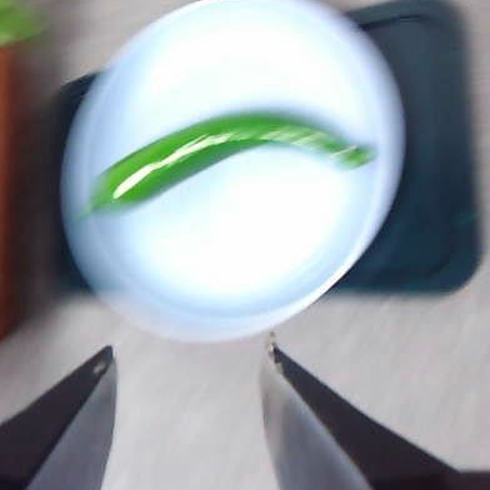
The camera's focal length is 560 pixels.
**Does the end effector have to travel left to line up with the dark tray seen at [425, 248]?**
no

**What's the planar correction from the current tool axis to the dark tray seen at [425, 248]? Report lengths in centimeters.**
right by 12.1 centimeters, down by 3.1 centimeters

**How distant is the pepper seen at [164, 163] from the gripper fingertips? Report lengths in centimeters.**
22.4 centimeters

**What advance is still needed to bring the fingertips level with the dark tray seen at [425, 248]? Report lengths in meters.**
0.168 meters

